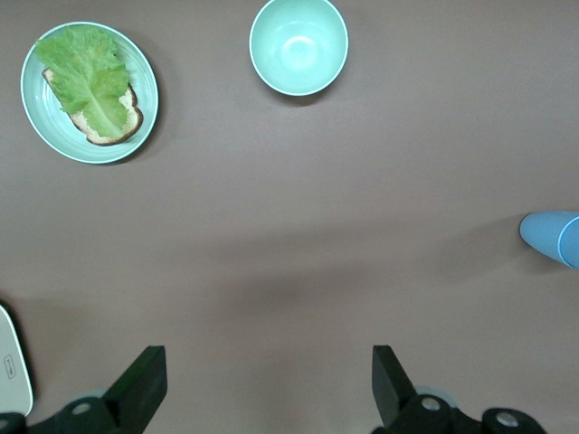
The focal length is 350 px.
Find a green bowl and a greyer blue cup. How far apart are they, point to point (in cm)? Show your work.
Green bowl: at (298, 36), depth ≈ 51.5 cm
Greyer blue cup: at (549, 231), depth ≈ 50.0 cm
Difference across the image ≈ 46.1 cm
Depth difference = 51.5 − 50.0 = 1.5 cm
Distance = √(difference across the image² + depth difference²) = √(46.1² + 1.5²) = 46.1 cm
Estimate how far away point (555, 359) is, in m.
0.615
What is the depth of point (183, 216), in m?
0.570
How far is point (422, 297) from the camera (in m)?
0.595
